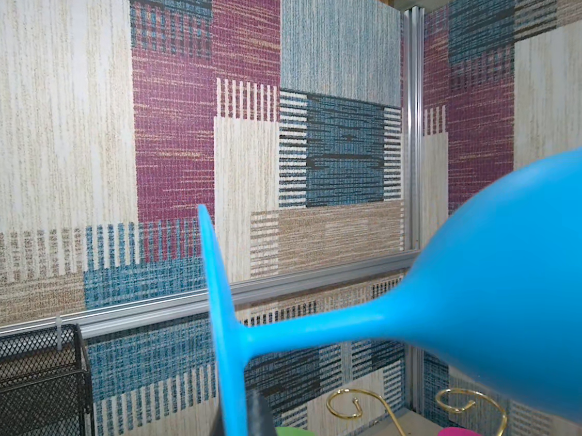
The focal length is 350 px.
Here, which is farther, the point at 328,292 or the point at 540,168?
the point at 328,292

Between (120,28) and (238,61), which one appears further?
(238,61)

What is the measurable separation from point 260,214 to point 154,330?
0.265 metres

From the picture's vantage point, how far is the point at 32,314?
42.4 centimetres

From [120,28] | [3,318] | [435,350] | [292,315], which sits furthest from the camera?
[292,315]

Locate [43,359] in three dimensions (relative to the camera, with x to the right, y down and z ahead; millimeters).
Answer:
(-312, 167, 399)

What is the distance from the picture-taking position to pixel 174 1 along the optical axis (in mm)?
516

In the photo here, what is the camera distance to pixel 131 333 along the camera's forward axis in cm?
51.3

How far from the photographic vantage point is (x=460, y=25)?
840mm

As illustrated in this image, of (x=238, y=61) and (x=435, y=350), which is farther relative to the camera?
(x=238, y=61)

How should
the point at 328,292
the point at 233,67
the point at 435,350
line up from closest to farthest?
the point at 435,350 < the point at 233,67 < the point at 328,292

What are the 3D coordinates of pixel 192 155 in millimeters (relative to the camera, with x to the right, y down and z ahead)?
(-165, -97, 554)

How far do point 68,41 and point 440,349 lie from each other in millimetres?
531

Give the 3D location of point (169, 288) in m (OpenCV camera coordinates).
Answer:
(-0.203, 0.108, 0.547)

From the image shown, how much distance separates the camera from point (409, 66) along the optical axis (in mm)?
919

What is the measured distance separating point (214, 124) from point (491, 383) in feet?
1.786

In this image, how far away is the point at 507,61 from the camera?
2.546ft

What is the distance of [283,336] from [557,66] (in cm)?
84.5

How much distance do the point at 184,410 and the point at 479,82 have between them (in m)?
0.872

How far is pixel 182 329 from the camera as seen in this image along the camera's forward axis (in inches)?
22.38

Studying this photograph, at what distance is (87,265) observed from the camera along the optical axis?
46.3 centimetres

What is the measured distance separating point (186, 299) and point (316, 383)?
40.8 cm

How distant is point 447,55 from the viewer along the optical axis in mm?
869
